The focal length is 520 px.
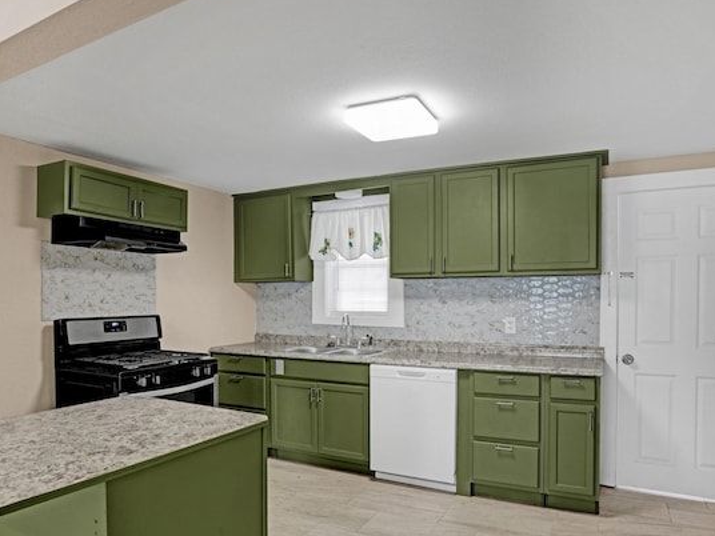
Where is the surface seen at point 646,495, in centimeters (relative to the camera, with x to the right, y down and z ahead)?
(191, 151, 350)

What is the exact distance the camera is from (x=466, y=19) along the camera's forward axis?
6.14 ft

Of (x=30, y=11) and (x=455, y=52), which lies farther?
(x=455, y=52)

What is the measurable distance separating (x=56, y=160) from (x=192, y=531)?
9.39ft

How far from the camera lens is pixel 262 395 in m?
4.21

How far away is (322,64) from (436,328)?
2.57m

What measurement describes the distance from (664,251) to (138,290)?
148 inches

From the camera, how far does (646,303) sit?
3629mm

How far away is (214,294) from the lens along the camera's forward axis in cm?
464

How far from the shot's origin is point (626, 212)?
370cm

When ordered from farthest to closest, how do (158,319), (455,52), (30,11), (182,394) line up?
(158,319) → (182,394) → (455,52) → (30,11)

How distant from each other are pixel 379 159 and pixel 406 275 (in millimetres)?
925

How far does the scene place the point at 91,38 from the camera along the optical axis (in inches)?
58.5

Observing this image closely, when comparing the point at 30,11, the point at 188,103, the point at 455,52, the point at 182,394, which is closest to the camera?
the point at 30,11

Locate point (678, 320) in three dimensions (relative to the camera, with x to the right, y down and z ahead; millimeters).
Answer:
(2123, 352, 3538)

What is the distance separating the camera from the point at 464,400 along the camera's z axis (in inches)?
137

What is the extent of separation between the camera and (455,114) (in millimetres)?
2804

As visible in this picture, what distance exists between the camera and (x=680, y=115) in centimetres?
283

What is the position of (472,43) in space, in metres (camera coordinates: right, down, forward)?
(0.44, -0.86, 2.04)

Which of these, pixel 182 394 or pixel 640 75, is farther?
pixel 182 394

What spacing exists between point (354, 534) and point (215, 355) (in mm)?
2096

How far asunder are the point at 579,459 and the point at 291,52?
2795 millimetres

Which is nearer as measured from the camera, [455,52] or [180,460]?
[180,460]
